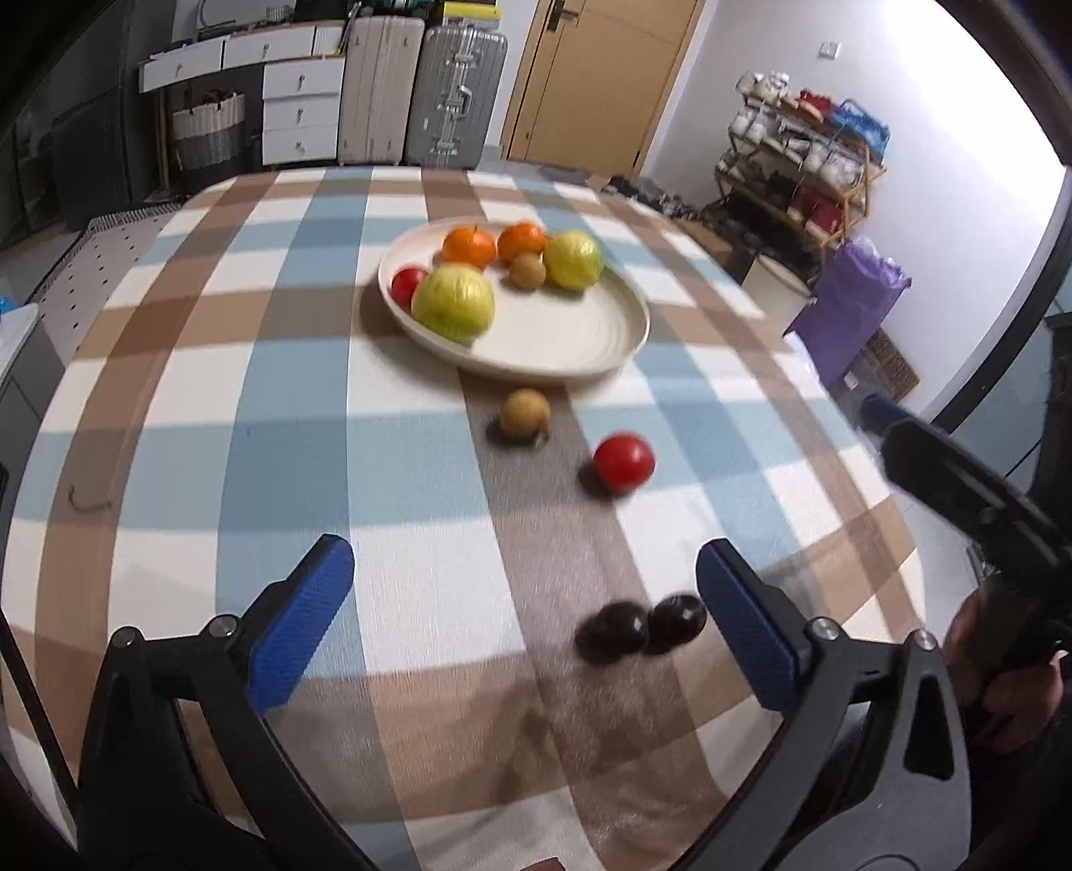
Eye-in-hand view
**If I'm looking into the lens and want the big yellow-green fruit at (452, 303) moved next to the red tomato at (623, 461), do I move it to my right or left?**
left

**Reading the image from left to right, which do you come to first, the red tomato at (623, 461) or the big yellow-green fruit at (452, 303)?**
the big yellow-green fruit

